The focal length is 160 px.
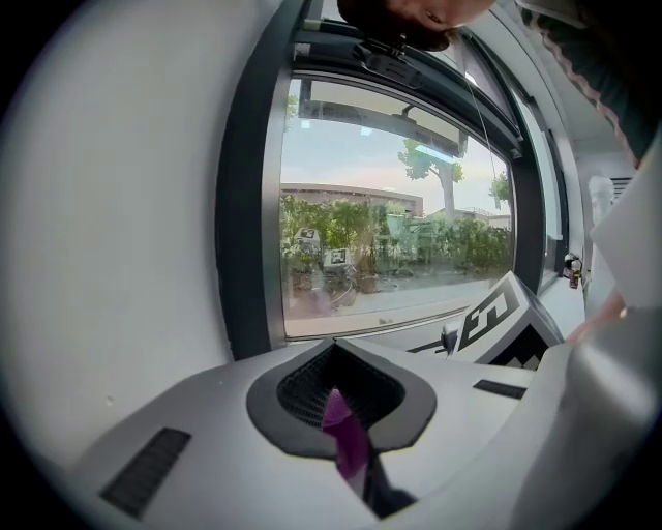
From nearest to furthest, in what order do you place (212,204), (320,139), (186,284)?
(186,284)
(212,204)
(320,139)

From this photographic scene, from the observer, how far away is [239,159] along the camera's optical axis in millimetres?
110

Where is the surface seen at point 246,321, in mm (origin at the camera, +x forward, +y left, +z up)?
(133, 81, -55)

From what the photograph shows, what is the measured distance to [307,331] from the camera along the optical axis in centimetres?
29.7

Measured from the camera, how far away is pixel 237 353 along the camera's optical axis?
0.444ft

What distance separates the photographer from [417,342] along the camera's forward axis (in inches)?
10.48

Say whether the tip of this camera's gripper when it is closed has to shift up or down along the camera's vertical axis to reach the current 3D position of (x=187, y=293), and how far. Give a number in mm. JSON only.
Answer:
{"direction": "up", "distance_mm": 33}

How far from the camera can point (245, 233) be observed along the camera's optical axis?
12.2 cm

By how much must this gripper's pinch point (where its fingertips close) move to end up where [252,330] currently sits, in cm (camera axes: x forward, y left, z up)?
(2.6, 8.4, -1.1)

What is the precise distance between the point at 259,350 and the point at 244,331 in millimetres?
25

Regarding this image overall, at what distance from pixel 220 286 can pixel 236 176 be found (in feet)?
0.322

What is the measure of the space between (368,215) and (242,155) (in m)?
0.257

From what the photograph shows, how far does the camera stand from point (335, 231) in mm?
299

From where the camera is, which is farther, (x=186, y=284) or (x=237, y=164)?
(x=237, y=164)

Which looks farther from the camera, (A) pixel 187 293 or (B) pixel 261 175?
(B) pixel 261 175

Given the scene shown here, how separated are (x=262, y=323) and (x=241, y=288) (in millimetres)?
39

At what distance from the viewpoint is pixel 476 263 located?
409 mm

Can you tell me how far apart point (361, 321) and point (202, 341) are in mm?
298

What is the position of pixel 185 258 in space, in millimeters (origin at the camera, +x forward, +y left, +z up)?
(85, 101, 4)

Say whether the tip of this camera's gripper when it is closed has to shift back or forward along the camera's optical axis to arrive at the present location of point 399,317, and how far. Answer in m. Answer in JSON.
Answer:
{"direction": "forward", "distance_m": 0.240}

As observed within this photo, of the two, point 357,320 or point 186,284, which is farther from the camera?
point 357,320

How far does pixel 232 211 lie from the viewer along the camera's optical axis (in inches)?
4.59

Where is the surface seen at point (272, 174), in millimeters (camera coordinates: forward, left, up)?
(155, 66, 101)

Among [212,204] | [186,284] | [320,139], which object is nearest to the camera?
[186,284]

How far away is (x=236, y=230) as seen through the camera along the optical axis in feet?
0.393

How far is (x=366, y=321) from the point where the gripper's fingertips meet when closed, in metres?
0.246

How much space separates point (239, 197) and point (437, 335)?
400 millimetres
